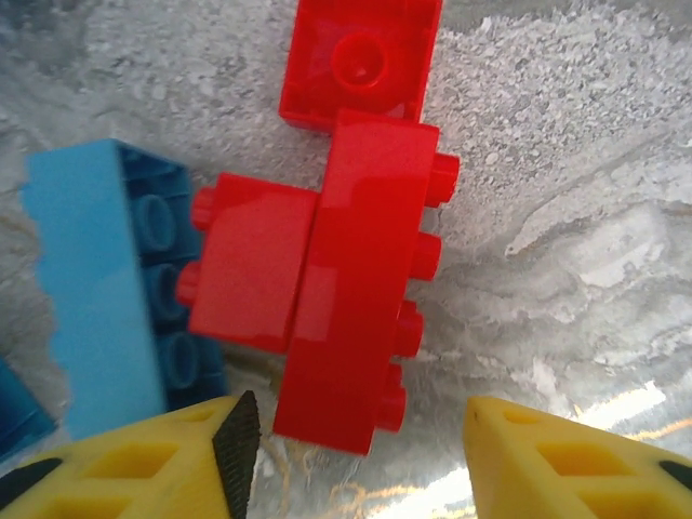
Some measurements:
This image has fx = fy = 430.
Operator: Right or left: which direction should I push the blue brick at (x=109, y=202) to widen its gap from the photo's centre line?
1. left
2. right
Robot: 1
Operator: If a robot asked for the rightmost of the red lego at (x=361, y=53) and the blue brick at (x=109, y=202) picked the red lego at (x=361, y=53), did it make a mistake?
1. yes
2. no
Robot: 2
Operator: Reading the image line by line, starting at the top like a page of text, which of the red lego at (x=361, y=53) or the blue brick at (x=109, y=202) comes earlier?
1. the blue brick
2. the red lego
Robot: 2
Operator: Pulling a blind down over this picture from the top, which disappears first: the blue brick at (x=109, y=202) or the red lego at (x=361, y=53)?
1. the blue brick
2. the red lego
Robot: 2
